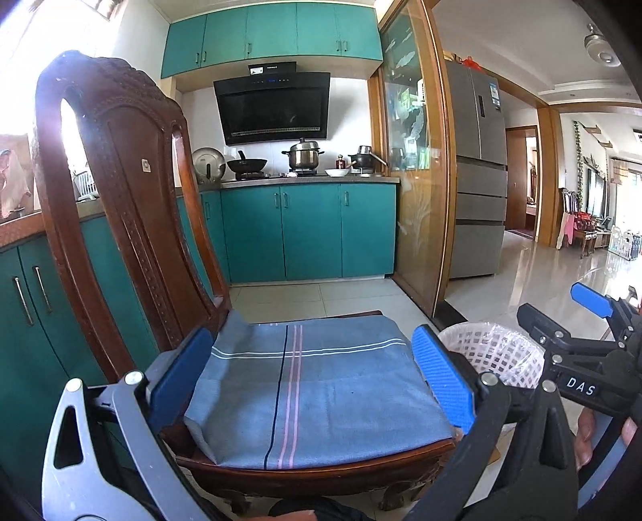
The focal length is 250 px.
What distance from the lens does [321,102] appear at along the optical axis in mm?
1718

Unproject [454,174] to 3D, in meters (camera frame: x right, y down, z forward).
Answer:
(0.775, -0.454, 1.115)

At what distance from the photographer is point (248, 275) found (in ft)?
5.950

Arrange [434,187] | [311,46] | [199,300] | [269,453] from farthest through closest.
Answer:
[311,46] → [434,187] → [199,300] → [269,453]

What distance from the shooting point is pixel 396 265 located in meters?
1.875

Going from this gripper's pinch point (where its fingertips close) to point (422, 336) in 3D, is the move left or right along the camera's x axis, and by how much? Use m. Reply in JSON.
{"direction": "right", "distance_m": 0.051}

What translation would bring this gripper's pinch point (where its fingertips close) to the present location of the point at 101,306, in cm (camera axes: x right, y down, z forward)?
(-22.1, 1.7, 5.6)

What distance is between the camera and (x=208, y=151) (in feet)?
5.606

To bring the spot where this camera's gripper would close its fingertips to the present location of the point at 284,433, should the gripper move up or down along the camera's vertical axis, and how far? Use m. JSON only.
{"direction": "down", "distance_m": 0.229}

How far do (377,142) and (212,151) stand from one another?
4.682 feet

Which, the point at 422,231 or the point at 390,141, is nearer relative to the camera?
the point at 422,231

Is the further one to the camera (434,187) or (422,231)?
(422,231)

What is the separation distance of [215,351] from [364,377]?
1.048 ft

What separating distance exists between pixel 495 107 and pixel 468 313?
5.704 ft

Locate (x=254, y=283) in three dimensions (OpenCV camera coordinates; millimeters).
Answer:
(-433, 193, 1849)

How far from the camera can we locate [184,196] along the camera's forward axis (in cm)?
48.5

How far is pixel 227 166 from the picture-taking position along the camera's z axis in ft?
6.084

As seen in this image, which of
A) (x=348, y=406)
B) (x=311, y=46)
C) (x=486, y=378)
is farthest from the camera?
(x=311, y=46)

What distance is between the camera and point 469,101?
134.2cm

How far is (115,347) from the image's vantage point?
19.1 cm

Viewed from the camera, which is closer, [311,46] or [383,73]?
[311,46]

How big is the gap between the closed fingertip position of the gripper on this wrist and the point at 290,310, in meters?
1.438

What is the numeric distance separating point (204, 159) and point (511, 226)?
5179mm

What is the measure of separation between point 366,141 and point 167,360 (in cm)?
236.8

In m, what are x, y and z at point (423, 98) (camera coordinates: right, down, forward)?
(0.685, -0.972, 1.148)

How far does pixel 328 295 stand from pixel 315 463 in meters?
1.466

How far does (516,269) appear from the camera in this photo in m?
1.910
